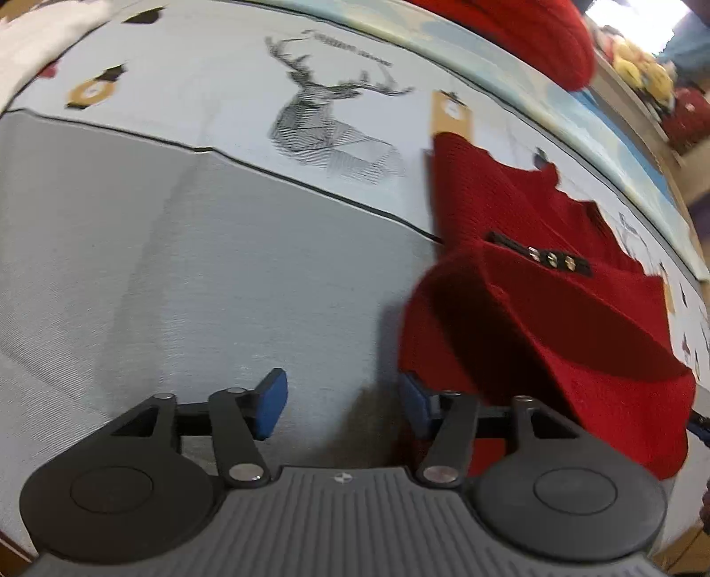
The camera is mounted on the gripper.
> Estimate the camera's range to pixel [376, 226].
Roughly 24.3cm.
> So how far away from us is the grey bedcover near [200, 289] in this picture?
Roughly 18.7cm.
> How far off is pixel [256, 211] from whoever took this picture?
Roughly 21.7cm.
